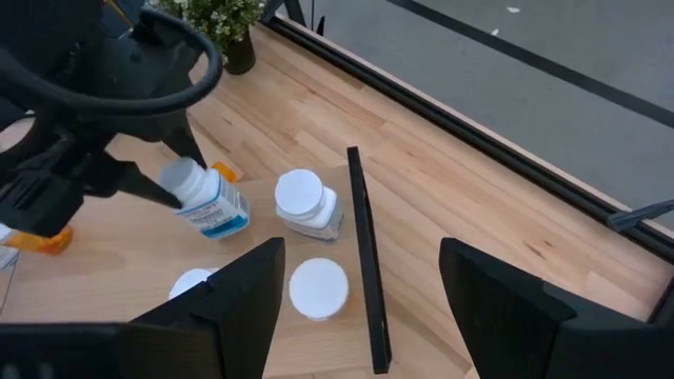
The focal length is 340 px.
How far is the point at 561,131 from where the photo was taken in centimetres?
140.1

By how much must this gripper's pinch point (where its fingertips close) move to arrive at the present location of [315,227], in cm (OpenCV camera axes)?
(-2.7, 1.3, 18.4)

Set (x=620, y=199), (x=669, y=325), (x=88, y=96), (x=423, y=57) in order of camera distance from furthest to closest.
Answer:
(x=423, y=57) → (x=620, y=199) → (x=669, y=325) → (x=88, y=96)

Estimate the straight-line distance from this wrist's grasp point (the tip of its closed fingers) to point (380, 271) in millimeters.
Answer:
369

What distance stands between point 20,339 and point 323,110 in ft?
1.880

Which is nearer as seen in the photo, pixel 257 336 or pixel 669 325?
pixel 257 336

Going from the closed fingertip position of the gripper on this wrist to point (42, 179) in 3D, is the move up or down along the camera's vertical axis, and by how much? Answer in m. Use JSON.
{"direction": "up", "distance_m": 0.025}

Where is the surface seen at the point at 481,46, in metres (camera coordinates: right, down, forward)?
(0.707, -0.691, 1.628)

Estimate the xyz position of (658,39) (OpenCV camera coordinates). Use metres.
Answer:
(1.427, -0.667, 1.495)

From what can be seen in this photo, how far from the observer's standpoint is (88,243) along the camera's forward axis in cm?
38.3

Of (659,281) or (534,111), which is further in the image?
(534,111)

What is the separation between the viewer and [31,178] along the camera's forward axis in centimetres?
19.9

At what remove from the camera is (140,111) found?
184mm

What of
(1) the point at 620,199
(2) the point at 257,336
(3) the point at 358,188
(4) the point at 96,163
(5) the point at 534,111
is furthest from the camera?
(5) the point at 534,111

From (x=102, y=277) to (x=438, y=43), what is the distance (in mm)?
1727

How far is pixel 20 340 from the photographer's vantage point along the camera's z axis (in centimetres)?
3.5

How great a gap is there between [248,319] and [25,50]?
19.9cm

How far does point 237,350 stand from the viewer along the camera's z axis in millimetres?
68

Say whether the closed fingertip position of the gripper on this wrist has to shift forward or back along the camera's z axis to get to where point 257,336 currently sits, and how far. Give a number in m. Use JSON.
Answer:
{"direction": "back", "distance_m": 0.030}

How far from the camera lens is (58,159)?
0.208 meters

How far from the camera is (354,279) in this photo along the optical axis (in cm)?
32.0

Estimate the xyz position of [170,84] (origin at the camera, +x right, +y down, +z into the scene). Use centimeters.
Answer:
(-9.7, -6.3, 20.1)

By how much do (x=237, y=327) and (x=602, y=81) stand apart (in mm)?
1888

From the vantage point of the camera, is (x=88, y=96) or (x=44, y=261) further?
(x=44, y=261)

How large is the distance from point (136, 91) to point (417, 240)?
382 mm

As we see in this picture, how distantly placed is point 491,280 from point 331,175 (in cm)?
29.7

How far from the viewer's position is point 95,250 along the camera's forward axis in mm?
379
